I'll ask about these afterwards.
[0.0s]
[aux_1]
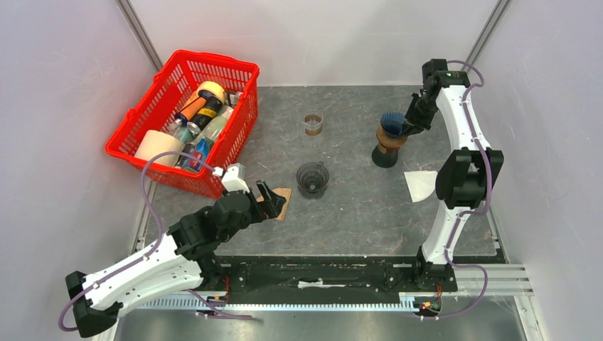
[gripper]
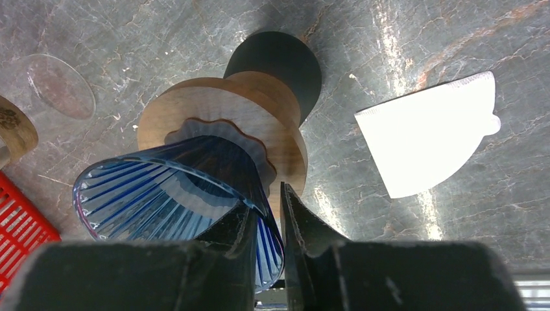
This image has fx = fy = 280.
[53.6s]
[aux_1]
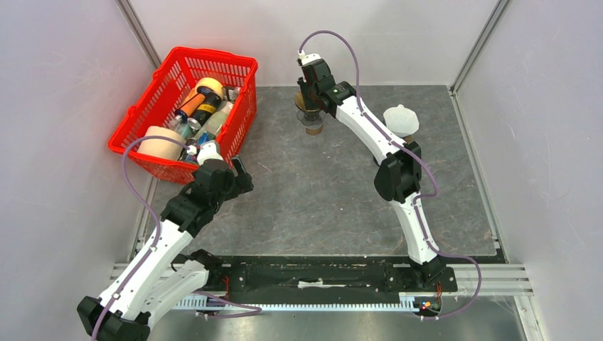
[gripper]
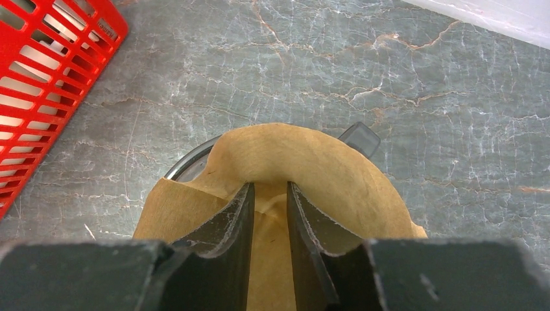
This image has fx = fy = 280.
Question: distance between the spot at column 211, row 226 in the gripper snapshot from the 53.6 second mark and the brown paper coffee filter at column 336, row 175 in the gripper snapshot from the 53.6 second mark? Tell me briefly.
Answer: Around 6.4 cm.

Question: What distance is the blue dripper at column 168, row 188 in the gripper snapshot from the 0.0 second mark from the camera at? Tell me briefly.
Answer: I'd say 15.6 cm.

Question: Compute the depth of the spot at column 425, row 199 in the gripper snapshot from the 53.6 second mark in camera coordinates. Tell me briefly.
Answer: Around 32.0 cm.

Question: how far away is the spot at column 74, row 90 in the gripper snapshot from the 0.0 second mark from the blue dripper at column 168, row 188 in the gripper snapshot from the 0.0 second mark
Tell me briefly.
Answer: ~27.4 cm

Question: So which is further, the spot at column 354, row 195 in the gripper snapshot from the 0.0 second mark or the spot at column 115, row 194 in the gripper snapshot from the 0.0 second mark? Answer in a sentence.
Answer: The farther one is the spot at column 354, row 195 in the gripper snapshot from the 0.0 second mark.

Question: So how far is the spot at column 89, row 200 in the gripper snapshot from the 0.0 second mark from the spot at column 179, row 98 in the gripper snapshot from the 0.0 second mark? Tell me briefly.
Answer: That's roughly 6.3 cm.

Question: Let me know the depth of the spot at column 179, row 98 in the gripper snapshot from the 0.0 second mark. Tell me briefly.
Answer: It's roughly 13.6 cm from the lens.

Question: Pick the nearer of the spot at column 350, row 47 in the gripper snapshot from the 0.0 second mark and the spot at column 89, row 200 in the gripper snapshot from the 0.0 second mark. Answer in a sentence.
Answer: Pretty sure it's the spot at column 89, row 200 in the gripper snapshot from the 0.0 second mark.

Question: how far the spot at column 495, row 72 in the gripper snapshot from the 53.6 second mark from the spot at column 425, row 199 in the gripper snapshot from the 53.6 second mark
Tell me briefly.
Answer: Straight line: 17.0 cm.

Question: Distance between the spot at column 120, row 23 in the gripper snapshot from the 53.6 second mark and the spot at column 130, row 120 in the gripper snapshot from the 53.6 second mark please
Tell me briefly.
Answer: The distance is about 10.5 cm.

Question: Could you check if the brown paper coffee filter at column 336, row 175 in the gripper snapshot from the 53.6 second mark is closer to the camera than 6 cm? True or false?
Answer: false

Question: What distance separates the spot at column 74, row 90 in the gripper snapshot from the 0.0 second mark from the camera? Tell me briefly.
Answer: Its depth is about 33.5 cm.

